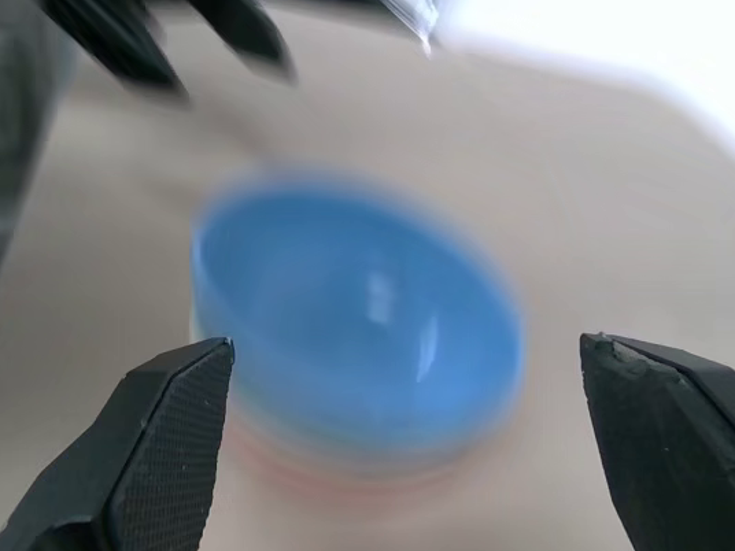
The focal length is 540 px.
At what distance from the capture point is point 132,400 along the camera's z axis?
71mm

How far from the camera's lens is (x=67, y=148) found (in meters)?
0.341

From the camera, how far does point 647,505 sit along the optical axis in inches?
3.04

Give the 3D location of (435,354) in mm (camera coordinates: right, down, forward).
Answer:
(33, 38, 261)

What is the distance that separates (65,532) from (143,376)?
2.6cm

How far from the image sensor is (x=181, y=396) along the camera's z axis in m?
0.076

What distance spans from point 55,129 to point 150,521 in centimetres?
35.9

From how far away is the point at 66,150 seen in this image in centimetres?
34.0

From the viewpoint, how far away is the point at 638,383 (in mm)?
81

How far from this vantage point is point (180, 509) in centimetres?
7.3

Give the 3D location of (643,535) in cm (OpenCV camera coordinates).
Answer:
(4.0, 3.8, 7.8)

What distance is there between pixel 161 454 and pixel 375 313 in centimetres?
20.6

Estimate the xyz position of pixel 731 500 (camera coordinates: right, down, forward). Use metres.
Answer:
(0.042, 0.026, 0.061)

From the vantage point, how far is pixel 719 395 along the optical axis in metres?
0.070

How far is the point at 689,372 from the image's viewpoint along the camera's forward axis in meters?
0.075
